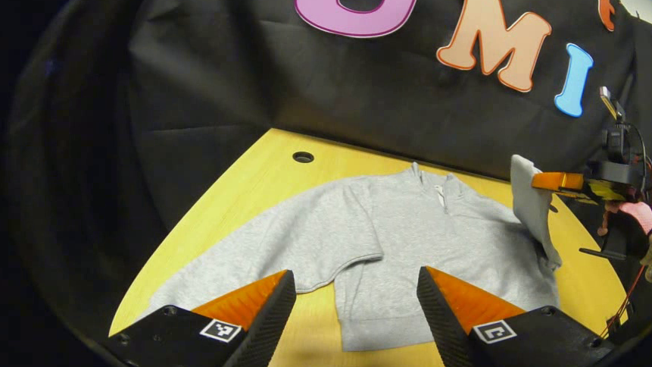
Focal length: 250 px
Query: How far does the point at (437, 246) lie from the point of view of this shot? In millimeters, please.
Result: 409mm
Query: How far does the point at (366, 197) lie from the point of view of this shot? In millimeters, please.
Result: 494mm
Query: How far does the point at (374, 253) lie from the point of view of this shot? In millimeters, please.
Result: 353mm
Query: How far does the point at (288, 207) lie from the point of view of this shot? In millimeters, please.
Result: 429mm
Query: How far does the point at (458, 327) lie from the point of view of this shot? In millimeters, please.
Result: 73mm
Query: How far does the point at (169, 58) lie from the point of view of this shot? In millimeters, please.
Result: 437mm
